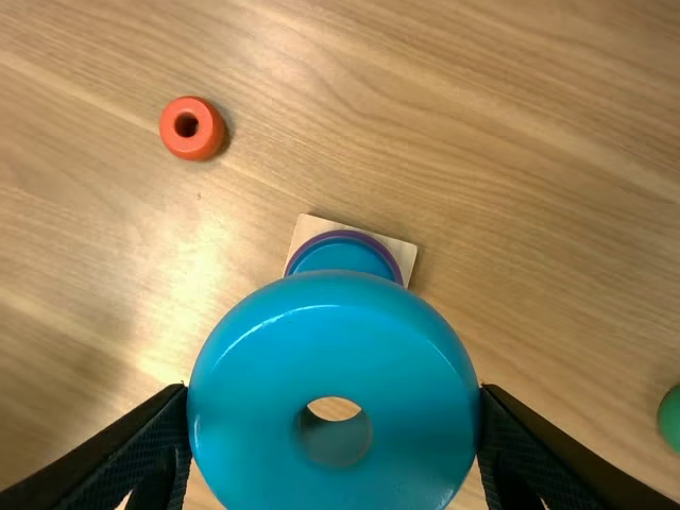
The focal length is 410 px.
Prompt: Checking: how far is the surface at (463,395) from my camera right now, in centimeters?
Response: 8.1 centimeters

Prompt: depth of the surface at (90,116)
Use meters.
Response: 0.300 meters

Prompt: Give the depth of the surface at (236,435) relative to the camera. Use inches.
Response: 3.3 inches

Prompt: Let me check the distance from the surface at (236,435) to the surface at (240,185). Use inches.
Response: 9.3 inches

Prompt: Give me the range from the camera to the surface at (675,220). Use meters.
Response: 0.285 meters

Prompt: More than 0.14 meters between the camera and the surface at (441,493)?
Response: No

